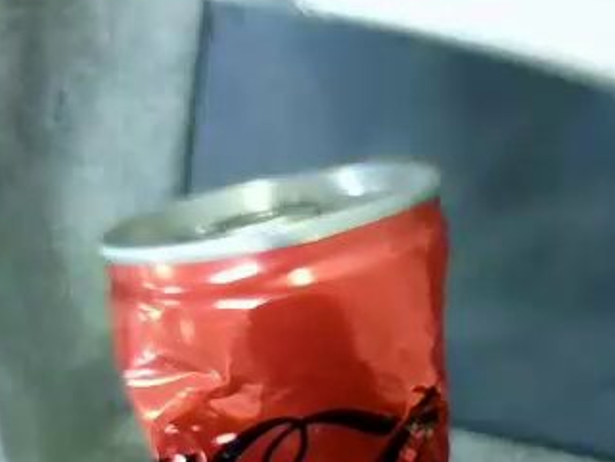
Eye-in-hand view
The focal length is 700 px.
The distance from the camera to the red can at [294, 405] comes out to 9.9 cm.
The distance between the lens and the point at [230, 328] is 9.9 cm.
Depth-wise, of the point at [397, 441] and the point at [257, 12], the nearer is the point at [397, 441].
